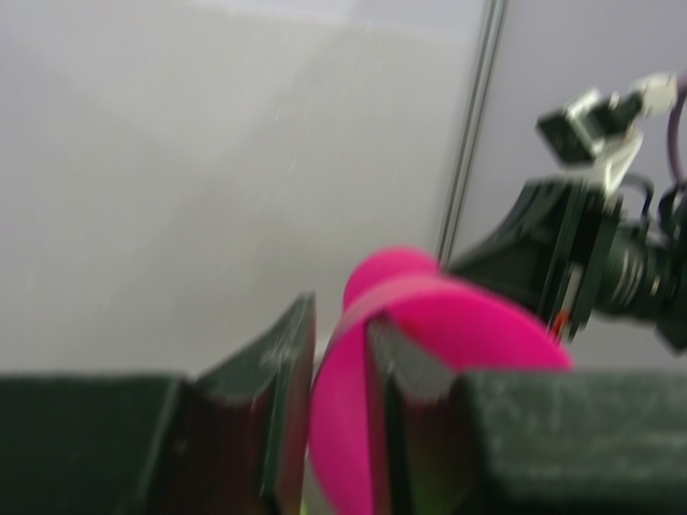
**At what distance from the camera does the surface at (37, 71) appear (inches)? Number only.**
16

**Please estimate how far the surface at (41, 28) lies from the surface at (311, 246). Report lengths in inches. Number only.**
18

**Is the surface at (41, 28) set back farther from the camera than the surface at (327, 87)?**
No

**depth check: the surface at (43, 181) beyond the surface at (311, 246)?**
No

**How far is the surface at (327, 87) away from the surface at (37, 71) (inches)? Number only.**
14

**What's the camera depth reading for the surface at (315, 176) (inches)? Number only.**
26

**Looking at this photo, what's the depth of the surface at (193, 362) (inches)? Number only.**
26

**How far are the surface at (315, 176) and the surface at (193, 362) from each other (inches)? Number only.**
14

